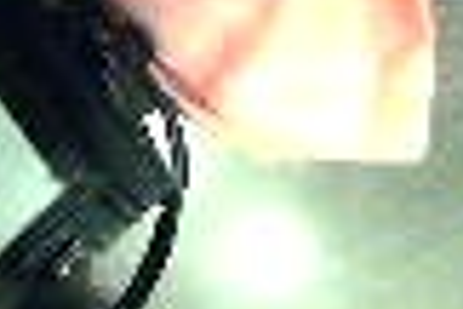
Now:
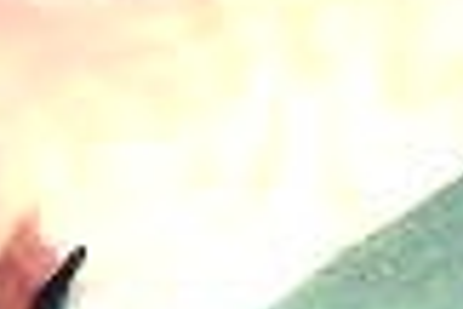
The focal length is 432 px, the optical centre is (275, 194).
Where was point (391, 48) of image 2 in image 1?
out of view
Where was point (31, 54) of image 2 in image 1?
out of view
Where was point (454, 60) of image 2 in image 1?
out of view
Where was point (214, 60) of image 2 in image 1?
out of view
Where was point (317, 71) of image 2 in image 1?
out of view
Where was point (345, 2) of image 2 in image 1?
out of view
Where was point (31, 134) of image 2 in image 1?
out of view
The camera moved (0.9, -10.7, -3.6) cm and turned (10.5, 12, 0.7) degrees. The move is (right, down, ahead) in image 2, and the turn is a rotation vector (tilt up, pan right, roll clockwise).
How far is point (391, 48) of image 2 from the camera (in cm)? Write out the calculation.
Same point in image 1: out of view, so can't triangulate
Depth ~ 15.1 cm
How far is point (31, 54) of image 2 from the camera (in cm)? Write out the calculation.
Same point in image 1: out of view, so can't triangulate
Depth ~ 8.0 cm
